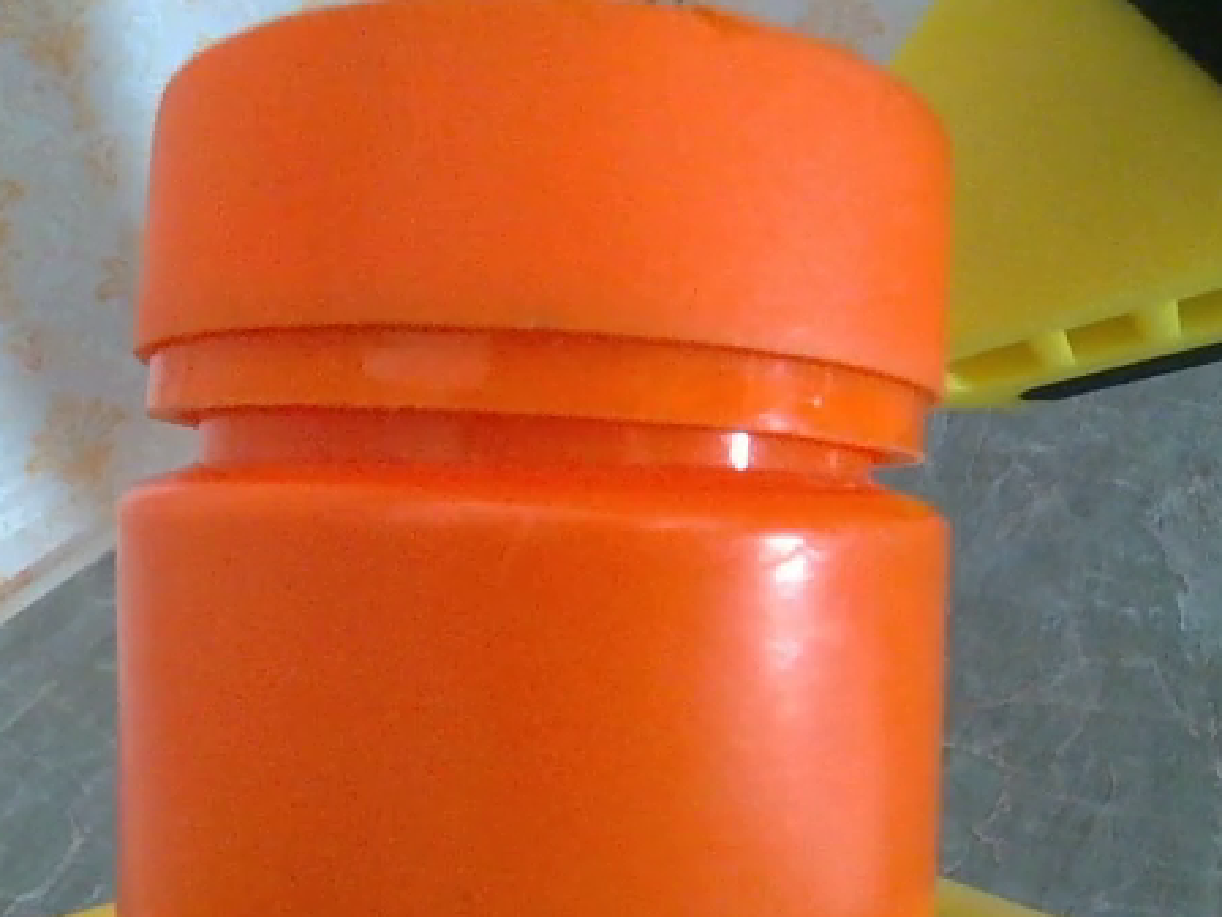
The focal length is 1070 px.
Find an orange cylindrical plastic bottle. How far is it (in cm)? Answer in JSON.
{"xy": [534, 608], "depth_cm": 5.0}
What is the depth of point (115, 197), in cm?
51.7
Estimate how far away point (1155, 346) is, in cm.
11.6
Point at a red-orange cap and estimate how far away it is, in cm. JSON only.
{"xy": [594, 167], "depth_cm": 4.9}
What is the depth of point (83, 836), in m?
0.402
